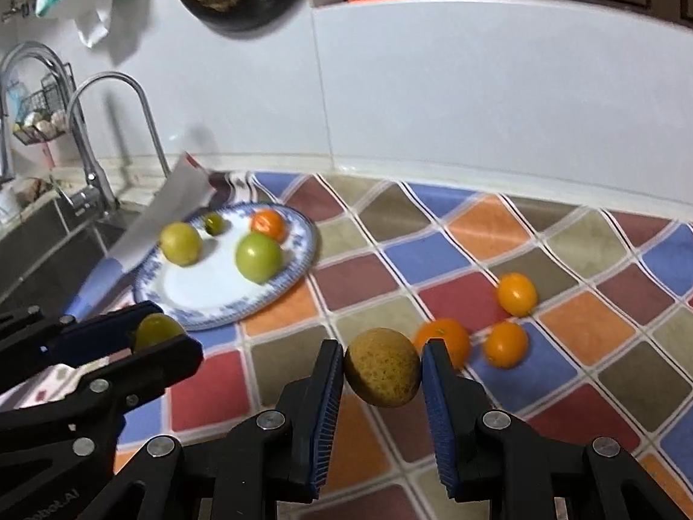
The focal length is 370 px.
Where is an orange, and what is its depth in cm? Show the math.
Pixel: (462, 353)
Opposite edges: (419, 328), (470, 351)
Span in the image = √((470 - 419)² + (351 - 328)²) = 56 px
Real span ≈ 3.9 cm
Depth = focal length · real span / span in the image = 370 · 3.9 / 56 = 25.8 cm
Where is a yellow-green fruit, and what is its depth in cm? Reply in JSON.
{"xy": [180, 241], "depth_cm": 36.9}
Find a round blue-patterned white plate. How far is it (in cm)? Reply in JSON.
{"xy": [203, 296], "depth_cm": 34.5}
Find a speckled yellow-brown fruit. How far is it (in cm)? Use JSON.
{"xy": [381, 363], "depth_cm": 11.3}
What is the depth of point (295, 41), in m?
0.375
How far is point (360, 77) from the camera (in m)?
0.379
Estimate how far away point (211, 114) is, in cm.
48.2
